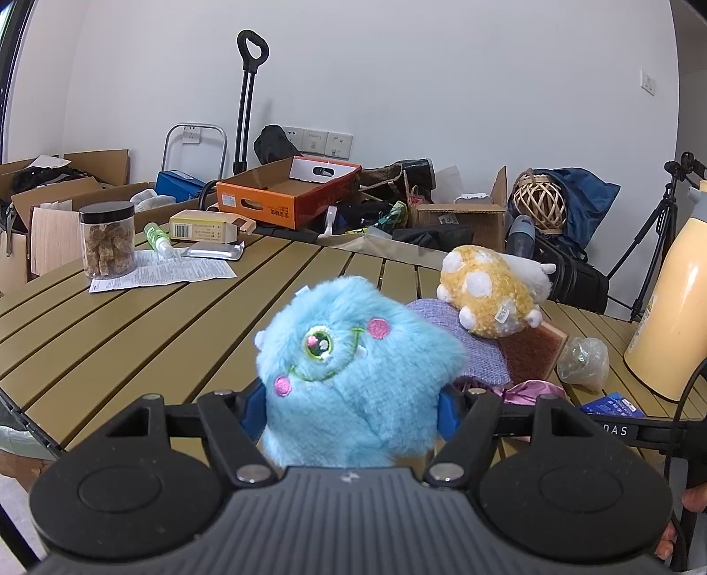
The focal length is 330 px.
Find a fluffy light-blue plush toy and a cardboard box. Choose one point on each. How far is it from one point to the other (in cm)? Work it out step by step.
Fluffy light-blue plush toy: at (352, 370), depth: about 11.8 cm
Cardboard box: at (487, 218), depth: about 70.7 cm
Offset in the image plane: about 37.4 cm
Depth offset = 70.7 - 11.8 = 58.9 cm
Total distance = sqrt(offset in the image plane^2 + depth offset^2) = sqrt(37.4^2 + 58.9^2) = 69.8 cm
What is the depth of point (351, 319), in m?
0.124
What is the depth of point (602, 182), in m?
0.803
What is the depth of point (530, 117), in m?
0.929
